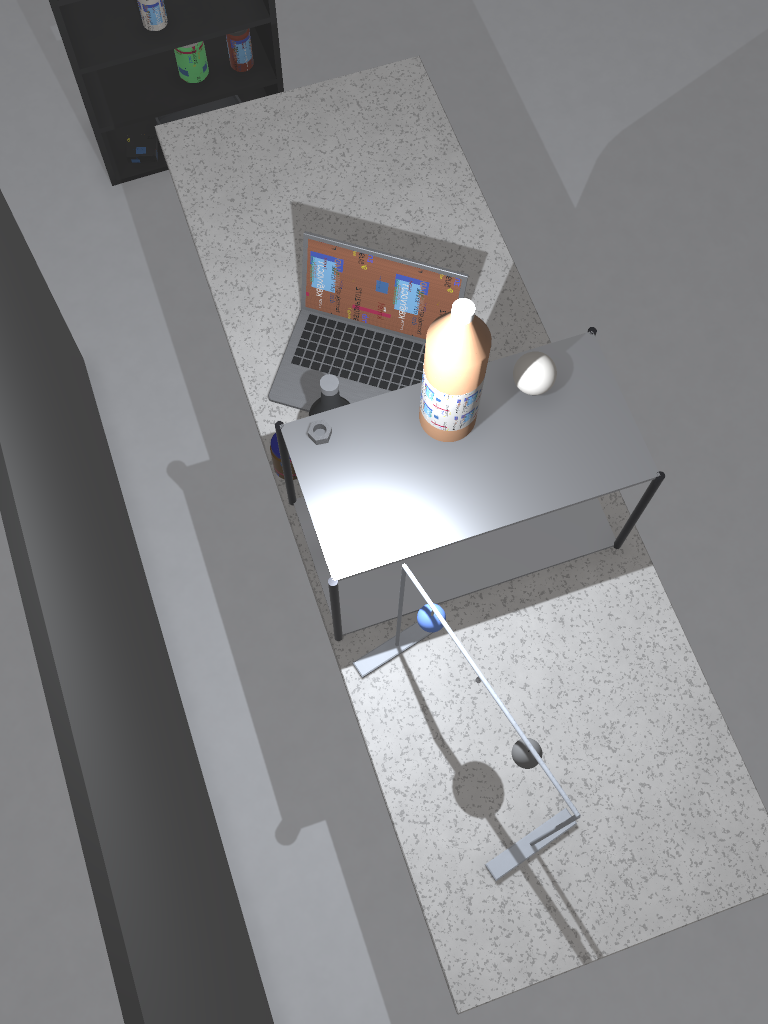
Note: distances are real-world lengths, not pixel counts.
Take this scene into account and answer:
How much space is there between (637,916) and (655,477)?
27.20 inches

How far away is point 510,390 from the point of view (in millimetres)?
1719

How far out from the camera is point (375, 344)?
2089 mm

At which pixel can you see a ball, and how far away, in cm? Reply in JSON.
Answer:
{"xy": [525, 755], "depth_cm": 142.6}

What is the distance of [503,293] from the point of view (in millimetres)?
2149

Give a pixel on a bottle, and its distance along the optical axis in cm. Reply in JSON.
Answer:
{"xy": [454, 372], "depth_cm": 148.0}

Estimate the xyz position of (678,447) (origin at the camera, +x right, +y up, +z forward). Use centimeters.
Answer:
(77.6, 17.0, 291.8)

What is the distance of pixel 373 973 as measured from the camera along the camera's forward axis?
244.6cm

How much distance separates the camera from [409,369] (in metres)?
2.071

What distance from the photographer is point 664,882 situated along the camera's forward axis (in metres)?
1.758

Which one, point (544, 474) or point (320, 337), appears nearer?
point (544, 474)

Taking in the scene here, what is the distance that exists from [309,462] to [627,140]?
6.829 ft

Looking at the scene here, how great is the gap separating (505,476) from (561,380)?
0.188m

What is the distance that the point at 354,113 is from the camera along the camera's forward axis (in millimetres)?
2302

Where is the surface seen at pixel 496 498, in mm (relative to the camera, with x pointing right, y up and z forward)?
(168, 20, 1653)

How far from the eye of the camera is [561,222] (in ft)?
10.403

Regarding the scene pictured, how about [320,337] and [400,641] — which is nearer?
[400,641]

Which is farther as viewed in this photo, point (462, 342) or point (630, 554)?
point (630, 554)

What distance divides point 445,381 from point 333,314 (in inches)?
25.66
